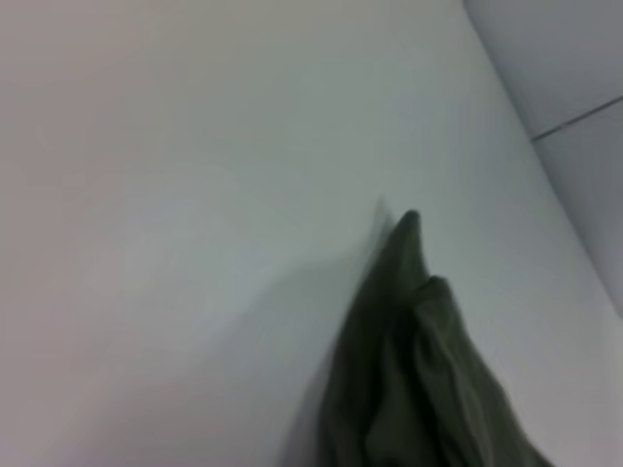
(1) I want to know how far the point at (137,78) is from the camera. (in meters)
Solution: 0.213
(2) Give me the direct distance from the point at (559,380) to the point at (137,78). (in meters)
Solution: 0.466
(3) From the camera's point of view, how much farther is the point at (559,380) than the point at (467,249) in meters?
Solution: 0.070
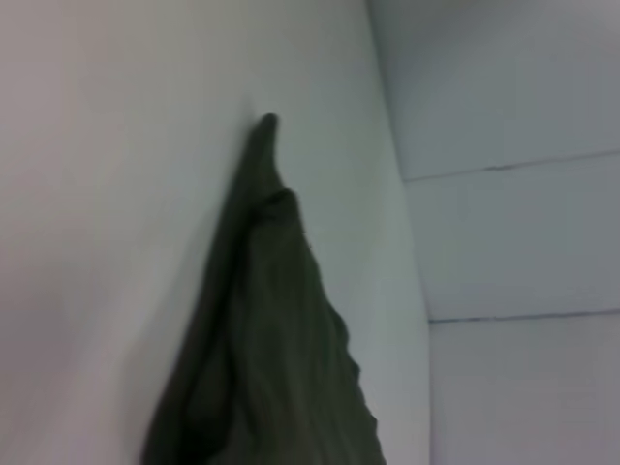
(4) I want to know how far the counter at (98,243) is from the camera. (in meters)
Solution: 0.198
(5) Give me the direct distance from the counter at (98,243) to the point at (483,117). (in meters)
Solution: 0.862
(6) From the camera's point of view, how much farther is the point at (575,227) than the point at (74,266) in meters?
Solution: 0.876
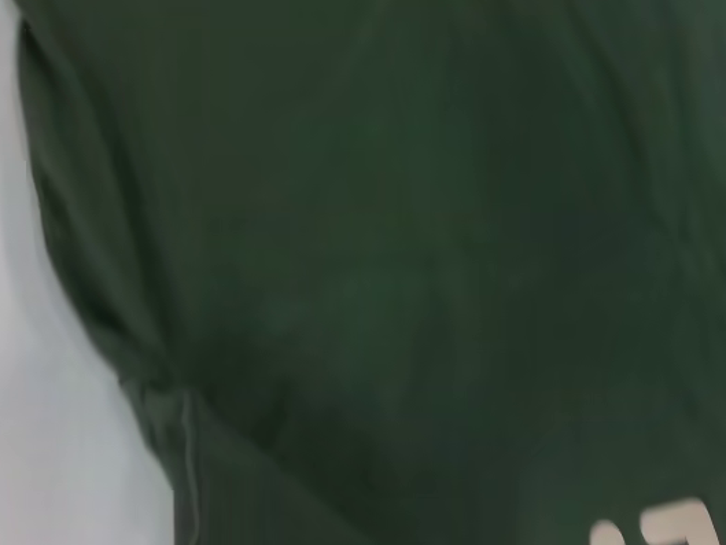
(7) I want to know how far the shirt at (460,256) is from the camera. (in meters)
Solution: 0.300
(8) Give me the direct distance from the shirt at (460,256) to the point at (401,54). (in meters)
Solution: 0.083
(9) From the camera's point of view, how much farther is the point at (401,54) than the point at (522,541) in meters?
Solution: 0.044
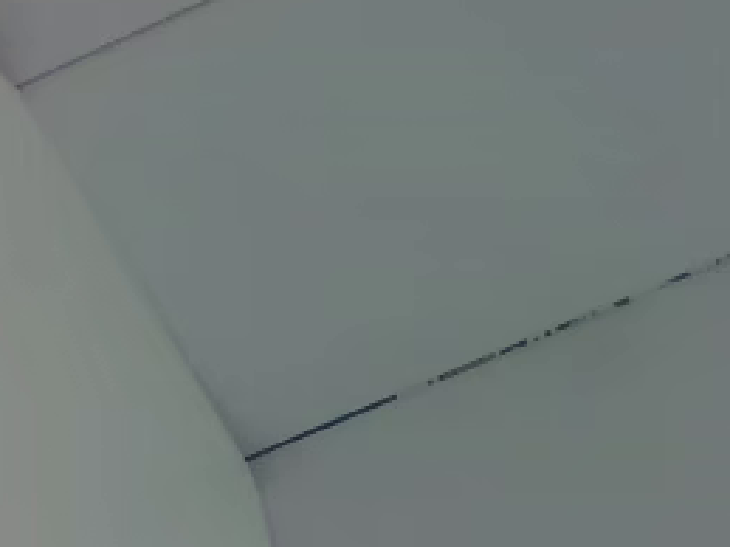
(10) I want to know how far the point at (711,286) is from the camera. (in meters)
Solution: 1.216
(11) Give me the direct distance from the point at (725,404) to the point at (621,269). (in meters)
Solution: 0.121
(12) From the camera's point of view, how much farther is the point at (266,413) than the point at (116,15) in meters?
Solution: 0.248
